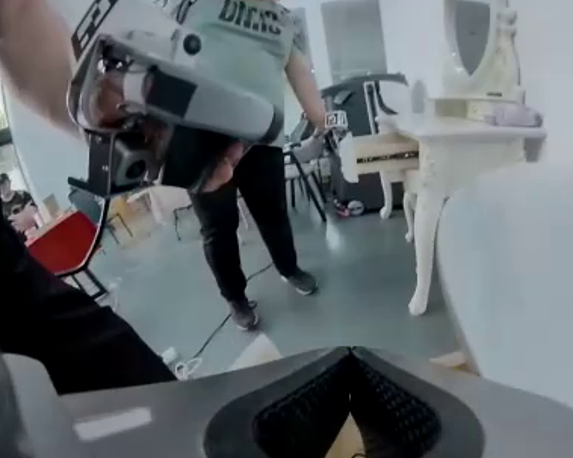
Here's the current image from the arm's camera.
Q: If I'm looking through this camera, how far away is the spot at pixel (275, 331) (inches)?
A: 41.8
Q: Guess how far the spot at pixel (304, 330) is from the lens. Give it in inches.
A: 40.0
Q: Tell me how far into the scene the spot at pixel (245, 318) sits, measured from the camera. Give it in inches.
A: 43.9
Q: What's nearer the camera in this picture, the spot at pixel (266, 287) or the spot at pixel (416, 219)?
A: spot at pixel (416, 219)
